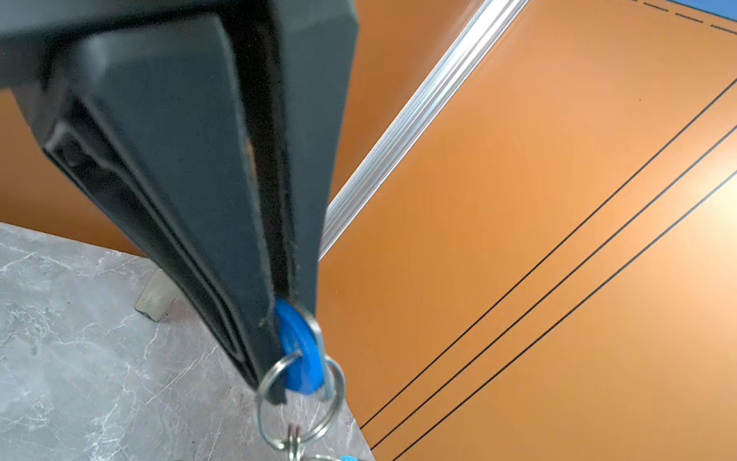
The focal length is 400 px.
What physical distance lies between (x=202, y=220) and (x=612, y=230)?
0.654 metres

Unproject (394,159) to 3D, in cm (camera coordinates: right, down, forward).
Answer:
(4.4, -13.3, 84.5)

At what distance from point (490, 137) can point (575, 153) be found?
134 mm

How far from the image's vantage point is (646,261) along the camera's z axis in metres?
0.586

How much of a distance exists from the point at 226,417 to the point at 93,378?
18.4 cm

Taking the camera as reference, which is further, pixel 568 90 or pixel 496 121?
pixel 496 121

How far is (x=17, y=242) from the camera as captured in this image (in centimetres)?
47.3

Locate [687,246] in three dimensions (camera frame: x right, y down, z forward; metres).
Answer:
(0.376, 0.021, 0.569)

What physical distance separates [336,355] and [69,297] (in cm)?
49.7

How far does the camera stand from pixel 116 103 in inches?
1.84

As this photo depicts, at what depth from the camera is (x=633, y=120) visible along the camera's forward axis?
25.23 inches

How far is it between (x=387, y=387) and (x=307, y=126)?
2.360 ft

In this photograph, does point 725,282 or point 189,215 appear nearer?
point 189,215

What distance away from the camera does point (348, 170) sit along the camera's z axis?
0.831 meters

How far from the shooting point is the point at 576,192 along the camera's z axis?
0.653 meters

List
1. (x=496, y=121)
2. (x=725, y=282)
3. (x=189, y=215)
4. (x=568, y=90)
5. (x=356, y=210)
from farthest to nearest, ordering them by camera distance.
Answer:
(x=356, y=210)
(x=496, y=121)
(x=568, y=90)
(x=725, y=282)
(x=189, y=215)

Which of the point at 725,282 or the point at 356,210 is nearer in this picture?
the point at 725,282

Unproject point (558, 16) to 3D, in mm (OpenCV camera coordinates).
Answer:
(296, -323, 742)

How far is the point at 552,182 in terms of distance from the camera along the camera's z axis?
0.675 meters

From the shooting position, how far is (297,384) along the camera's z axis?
86 millimetres

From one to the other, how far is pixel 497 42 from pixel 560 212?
1.064ft

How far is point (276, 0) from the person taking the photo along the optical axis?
60 millimetres

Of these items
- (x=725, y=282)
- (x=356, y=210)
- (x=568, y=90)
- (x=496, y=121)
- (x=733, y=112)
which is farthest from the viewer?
(x=356, y=210)
